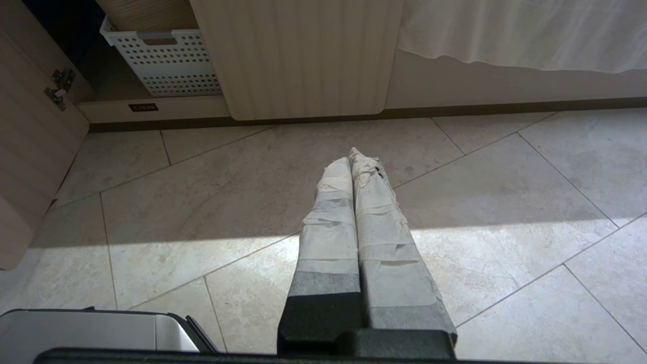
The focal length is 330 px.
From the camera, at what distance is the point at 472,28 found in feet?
2.327

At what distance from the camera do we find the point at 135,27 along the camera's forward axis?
2.467ft

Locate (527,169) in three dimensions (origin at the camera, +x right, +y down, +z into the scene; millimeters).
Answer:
(542, -36, 876)

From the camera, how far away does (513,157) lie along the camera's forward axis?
897mm

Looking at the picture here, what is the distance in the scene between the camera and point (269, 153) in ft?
2.981

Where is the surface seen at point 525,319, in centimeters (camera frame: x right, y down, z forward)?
(41.4, 28.4, 67.1)

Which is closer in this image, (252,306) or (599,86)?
(252,306)

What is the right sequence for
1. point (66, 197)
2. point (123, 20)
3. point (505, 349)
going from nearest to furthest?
point (505, 349), point (123, 20), point (66, 197)

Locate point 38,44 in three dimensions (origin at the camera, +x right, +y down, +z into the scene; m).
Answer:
(-0.662, -0.317, 0.748)

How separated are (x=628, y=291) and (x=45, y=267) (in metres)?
1.296

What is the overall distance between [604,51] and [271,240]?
0.915 m

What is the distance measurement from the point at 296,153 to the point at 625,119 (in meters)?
0.987

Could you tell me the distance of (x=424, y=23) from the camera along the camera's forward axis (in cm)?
68.7

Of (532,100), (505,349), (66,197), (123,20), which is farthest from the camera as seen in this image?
(532,100)

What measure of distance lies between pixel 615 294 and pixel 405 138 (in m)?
0.589

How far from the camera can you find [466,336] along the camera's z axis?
2.157 feet

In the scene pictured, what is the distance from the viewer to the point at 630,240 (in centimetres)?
76.3

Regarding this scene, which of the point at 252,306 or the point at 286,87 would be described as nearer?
the point at 252,306

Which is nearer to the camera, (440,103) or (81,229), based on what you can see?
(81,229)

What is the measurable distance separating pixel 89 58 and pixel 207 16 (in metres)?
0.592

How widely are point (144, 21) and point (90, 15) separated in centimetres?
51.0

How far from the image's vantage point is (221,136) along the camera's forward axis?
3.098ft

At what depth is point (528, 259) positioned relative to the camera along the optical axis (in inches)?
29.22
